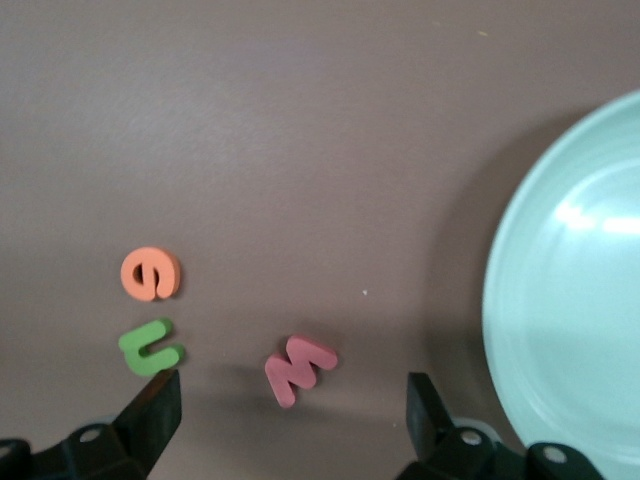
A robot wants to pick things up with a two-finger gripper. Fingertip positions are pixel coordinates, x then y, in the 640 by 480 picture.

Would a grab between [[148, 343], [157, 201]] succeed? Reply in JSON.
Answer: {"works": false, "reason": "blocked"}

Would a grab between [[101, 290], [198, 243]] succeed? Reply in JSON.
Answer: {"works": true}

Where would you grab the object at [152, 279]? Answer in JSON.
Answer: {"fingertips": [[84, 291], [221, 254]]}

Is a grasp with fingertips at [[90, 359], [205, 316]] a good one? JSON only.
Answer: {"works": true}

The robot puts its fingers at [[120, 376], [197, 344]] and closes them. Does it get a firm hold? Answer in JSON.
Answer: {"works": true}

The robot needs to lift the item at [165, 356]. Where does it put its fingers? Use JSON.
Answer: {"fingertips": [[108, 363], [195, 327]]}

